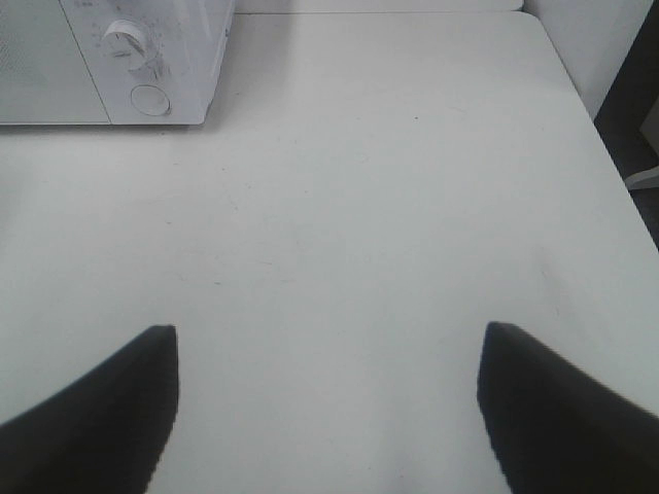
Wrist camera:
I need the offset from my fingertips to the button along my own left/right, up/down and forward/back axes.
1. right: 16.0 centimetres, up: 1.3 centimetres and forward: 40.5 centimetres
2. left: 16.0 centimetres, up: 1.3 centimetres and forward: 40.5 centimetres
2
